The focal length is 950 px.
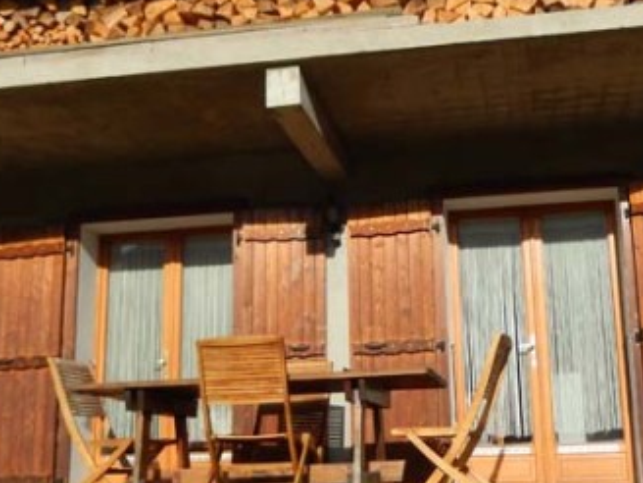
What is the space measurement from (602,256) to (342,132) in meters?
1.82

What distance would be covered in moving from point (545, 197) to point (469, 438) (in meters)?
2.05

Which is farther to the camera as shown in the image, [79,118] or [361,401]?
[79,118]

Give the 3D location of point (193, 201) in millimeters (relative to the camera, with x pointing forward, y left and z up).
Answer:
(6242, 833, 261)

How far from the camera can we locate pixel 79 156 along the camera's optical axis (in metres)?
6.30

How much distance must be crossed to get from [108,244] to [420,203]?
7.35ft

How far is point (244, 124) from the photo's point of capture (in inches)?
229

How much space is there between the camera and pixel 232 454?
5.56 metres

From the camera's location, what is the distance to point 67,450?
6006 millimetres

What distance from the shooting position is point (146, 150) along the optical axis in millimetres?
6190

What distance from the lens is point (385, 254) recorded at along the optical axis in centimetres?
580

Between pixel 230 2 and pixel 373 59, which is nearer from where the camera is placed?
pixel 373 59

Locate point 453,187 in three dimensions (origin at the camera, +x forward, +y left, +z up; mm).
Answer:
(5865, -826, 336)

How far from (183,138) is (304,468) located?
2411mm

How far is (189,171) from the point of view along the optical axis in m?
6.33

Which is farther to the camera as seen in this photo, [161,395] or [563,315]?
[563,315]

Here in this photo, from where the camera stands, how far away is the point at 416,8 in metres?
5.98

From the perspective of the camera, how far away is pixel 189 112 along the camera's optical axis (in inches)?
222

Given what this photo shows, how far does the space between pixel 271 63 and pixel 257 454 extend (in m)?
2.22

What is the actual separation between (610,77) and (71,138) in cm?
326

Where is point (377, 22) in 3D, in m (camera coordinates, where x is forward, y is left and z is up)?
(5.17, -0.31, 1.19)
